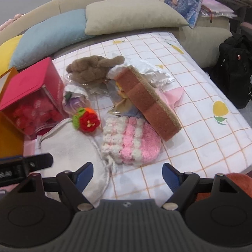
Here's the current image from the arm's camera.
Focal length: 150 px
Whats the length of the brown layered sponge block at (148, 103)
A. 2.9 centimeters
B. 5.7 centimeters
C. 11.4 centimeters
C.
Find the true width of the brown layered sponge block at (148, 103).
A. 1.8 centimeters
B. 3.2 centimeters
B.
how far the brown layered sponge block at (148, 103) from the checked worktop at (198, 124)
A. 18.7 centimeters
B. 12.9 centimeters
B.
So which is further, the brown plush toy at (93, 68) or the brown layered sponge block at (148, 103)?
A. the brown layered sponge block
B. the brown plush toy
B.
